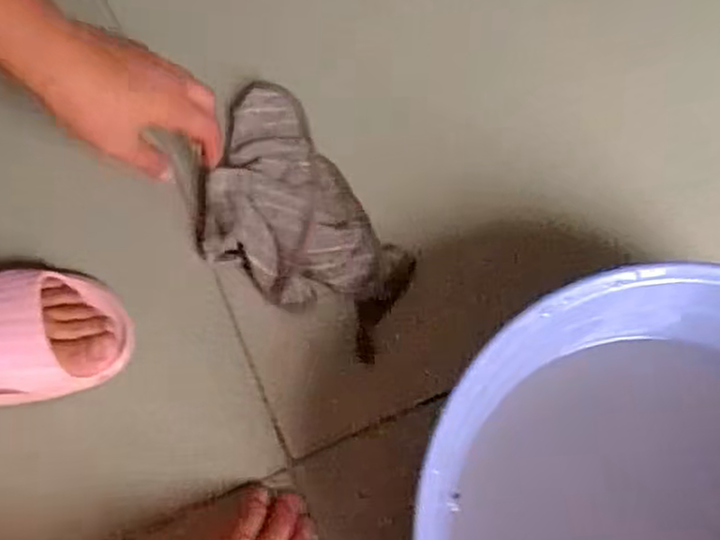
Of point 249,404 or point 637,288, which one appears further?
point 249,404

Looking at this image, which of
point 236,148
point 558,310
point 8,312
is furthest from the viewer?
point 236,148

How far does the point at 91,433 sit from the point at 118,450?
24mm

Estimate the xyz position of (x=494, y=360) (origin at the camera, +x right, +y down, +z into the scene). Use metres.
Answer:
(0.080, 0.054, 0.419)

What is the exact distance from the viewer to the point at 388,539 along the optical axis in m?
0.49

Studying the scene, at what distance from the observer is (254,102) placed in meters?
0.59

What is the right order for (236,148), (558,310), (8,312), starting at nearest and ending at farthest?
(558,310), (8,312), (236,148)

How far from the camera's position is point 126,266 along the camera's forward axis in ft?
1.80

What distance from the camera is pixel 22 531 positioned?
490 mm

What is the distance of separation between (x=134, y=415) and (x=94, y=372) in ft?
0.15

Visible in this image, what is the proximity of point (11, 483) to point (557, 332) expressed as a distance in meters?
0.39

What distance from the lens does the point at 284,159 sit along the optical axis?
57.6 centimetres

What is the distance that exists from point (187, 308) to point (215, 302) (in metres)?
0.02

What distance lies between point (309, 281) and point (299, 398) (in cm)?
8.7

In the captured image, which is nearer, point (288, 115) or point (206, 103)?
point (206, 103)

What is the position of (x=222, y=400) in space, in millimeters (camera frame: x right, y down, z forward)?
(-102, 97, 523)

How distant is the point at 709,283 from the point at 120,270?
414 mm

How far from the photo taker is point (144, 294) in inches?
21.54

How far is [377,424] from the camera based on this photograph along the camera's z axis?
51.1cm

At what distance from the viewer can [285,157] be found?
0.58m

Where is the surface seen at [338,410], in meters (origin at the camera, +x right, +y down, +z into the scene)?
(-0.015, 0.102, 0.515)

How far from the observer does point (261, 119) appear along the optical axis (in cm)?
59.2

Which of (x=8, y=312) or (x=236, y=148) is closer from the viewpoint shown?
(x=8, y=312)
